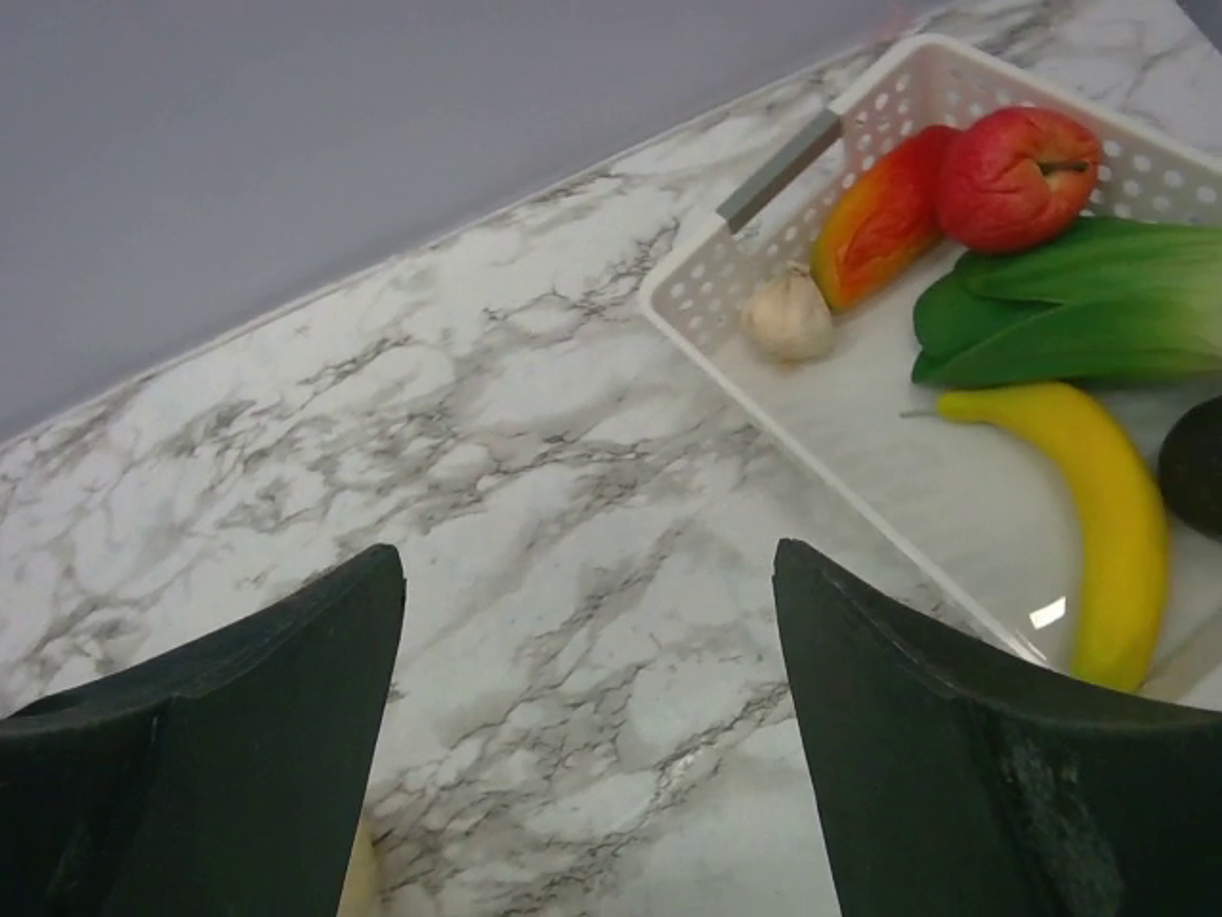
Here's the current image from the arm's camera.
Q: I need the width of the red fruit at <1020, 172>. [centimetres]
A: Around 6.4 cm.
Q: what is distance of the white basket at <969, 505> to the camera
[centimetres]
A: Around 37.1 cm.
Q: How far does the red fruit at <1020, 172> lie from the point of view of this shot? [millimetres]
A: Around 329 mm.
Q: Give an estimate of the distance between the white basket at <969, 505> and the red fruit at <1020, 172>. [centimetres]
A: Around 15.6 cm.
